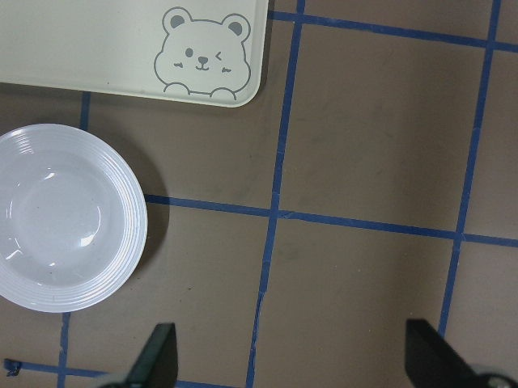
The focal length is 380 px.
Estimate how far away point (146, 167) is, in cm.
46.6
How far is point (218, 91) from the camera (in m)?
0.456
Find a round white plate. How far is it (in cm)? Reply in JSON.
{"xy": [74, 216], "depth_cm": 46.5}
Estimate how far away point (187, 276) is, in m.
0.479
